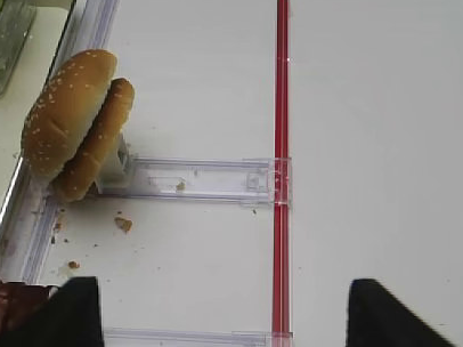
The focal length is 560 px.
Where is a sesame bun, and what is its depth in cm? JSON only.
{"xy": [61, 116], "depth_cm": 32.0}
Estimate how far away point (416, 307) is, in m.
0.35
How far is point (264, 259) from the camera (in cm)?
36.8
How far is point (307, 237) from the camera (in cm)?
37.7
